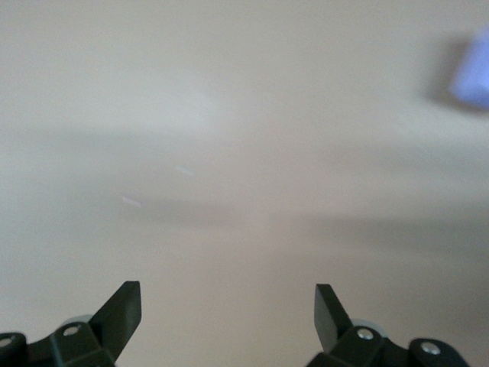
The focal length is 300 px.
Q1. What's the distance between the gripper's fingertips and the purple block? No need to be exact.
A1. 13 in

